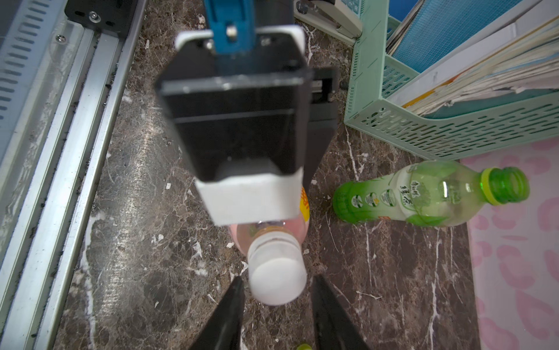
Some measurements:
To get the white cap near (276, 265) sliding toward the bottle near (435, 193), which side of it do I hit, right or left, camera view?
(A) right
(B) left
(B) left

If a depth image from this camera shows near things brighter, would the bottle near (435, 193) appear darker than the white cap near (276, 265)?
(A) yes
(B) no
(A) yes

A laser rangefinder at the camera fires one pulse that strikes both the bottle near (435, 193) and the white cap near (276, 265). Does the reflection off the bottle near (435, 193) come back later?
(A) no
(B) yes
(B) yes

Viewed upside down, would the bottle near (435, 193) look lower in the photo than the white cap near (276, 265)?
(A) no
(B) yes
(B) yes

To set a block down between the white cap near (276, 265) and the bottle near (435, 193) in the image, which side of the white cap near (276, 265) should it go on, right or left?
(A) right
(B) left
(A) right

